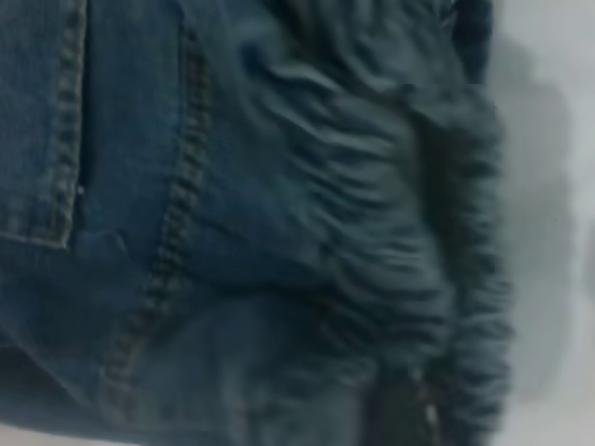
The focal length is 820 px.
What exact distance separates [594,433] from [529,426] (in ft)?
0.064

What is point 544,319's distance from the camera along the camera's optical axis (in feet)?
0.856

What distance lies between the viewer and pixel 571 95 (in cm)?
25.3

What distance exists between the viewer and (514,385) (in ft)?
0.875

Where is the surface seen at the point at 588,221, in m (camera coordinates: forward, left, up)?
(0.253, -0.090, 0.000)

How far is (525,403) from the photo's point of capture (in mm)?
266

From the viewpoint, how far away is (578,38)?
0.823ft

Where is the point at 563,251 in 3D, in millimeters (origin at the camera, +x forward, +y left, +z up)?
(257, -83, -9)

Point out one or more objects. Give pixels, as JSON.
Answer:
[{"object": "pants", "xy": [159, 206]}]

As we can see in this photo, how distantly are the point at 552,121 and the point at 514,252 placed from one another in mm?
43

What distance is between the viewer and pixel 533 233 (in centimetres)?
26.1

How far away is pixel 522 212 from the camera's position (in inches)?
10.30

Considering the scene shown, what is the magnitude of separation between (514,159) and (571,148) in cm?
1.8

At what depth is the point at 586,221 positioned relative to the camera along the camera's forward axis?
9.98 inches
